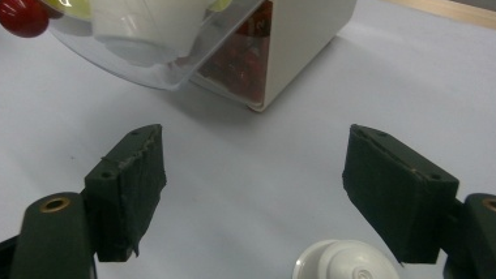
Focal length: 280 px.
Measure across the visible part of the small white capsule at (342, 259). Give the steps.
Physical size ≈ 4.6 cm
Edge pixels: (298, 259), (388, 259)
Size in the image = 388 − 298 = 90 px
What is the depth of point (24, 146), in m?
0.221
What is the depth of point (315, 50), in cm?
24.2
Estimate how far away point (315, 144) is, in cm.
21.3
